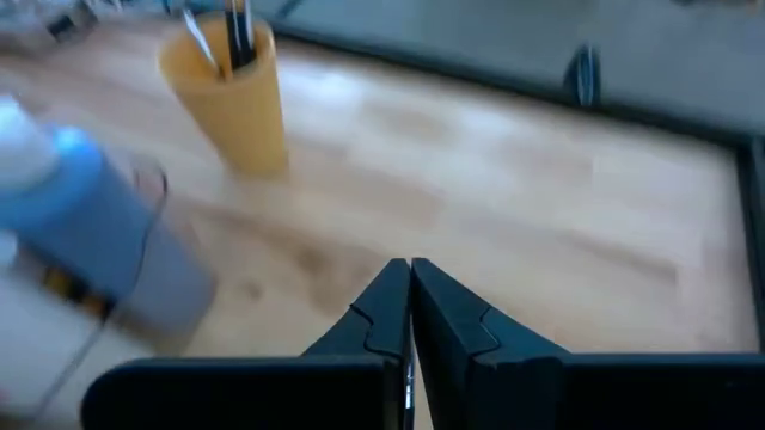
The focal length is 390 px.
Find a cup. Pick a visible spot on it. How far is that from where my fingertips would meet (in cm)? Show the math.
Where the fingertips would meet: at (418, 276), depth ≈ 10.9 cm
Cup: at (232, 103), depth ≈ 26.3 cm
Forward = object depth − fingertip depth = 26.3 − 10.9 = 15.4 cm
Right of the fingertips ≈ -11.2 cm
Down from the fingertips ≈ -9.2 cm
Straight-line distance = √(forward² + right² + down²) = √(15.4² + (-11.2)² + (-9.2)²) = 21.1 cm
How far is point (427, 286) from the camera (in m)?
0.09
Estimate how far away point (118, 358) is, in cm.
19.7
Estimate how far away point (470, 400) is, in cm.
6.1
